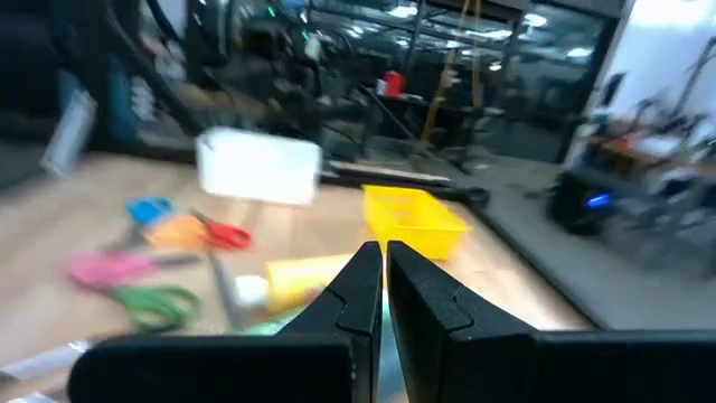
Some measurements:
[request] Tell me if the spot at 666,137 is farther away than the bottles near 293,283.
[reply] Yes.
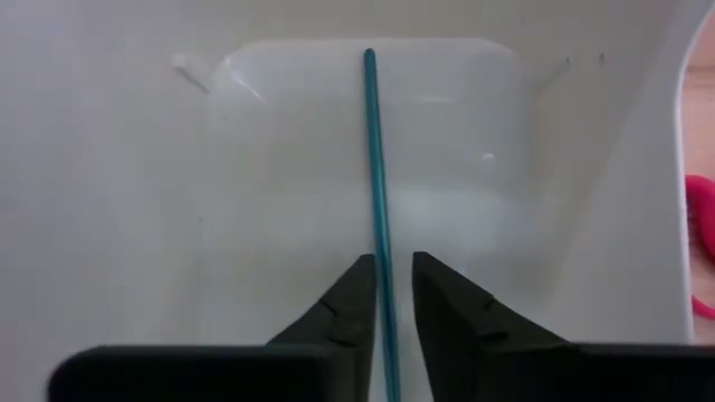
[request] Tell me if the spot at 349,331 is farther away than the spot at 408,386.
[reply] No.
